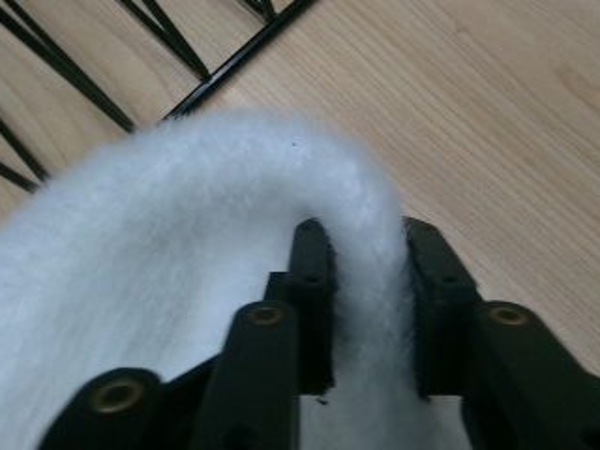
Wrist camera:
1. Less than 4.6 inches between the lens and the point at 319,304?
yep
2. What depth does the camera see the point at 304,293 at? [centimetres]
around 7.5 centimetres
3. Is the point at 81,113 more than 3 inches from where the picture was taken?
yep
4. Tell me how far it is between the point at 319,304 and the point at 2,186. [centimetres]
around 13.1 centimetres
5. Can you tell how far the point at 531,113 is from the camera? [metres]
around 0.128 metres
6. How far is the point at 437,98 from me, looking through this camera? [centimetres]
around 13.3 centimetres
